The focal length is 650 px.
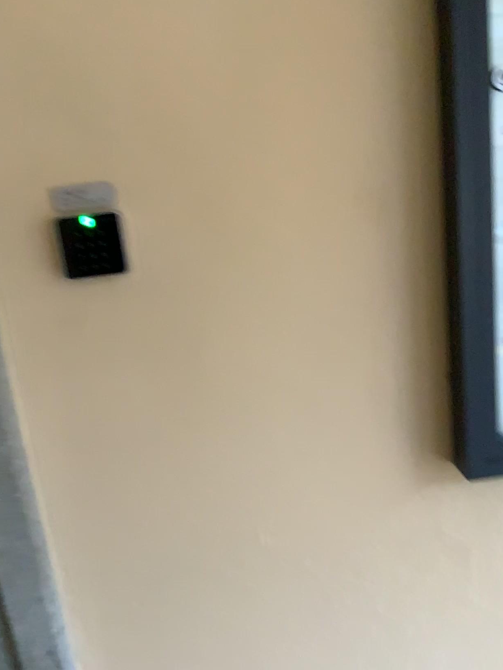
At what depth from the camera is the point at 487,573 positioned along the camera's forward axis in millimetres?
1095

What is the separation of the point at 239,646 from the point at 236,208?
724mm

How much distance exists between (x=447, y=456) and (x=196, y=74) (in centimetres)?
68

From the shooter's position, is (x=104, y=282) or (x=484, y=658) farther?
(x=484, y=658)

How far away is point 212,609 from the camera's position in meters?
1.08

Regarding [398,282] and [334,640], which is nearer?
[398,282]

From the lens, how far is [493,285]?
3.07ft

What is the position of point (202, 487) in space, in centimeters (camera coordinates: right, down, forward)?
(-8, 24, 102)

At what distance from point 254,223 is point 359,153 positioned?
0.57ft

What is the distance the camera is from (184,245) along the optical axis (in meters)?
0.92

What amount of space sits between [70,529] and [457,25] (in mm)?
898

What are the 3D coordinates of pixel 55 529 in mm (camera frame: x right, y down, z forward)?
(-303, 302, 1014)

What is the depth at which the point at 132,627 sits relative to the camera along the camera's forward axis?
1.08 metres

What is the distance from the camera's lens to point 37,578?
989 mm

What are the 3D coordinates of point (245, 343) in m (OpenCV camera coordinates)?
(-0.01, 0.01, 0.97)

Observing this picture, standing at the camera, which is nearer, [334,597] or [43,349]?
[43,349]

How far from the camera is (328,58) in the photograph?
87 centimetres

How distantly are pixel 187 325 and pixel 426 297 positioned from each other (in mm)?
354

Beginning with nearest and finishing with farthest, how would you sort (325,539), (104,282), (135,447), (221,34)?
(221,34)
(104,282)
(135,447)
(325,539)

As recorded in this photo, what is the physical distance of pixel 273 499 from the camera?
1.03 m

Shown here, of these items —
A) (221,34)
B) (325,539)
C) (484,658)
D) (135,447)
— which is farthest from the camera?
(484,658)

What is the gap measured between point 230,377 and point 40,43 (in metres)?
0.52

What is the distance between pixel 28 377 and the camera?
945 mm
